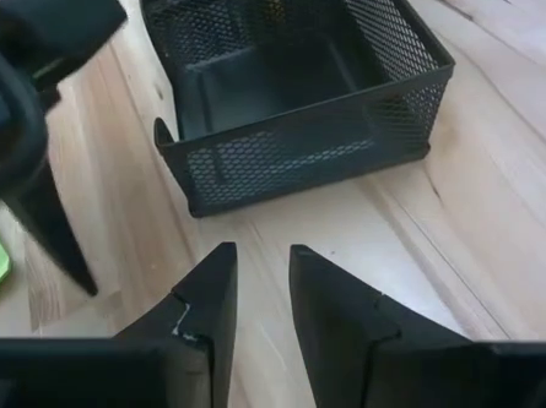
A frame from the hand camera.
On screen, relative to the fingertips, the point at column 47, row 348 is lower.
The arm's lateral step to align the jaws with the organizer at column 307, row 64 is 3.2 centimeters to the right.
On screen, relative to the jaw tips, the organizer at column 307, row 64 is higher.
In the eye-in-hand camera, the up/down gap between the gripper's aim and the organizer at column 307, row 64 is 4.4 centimeters up.
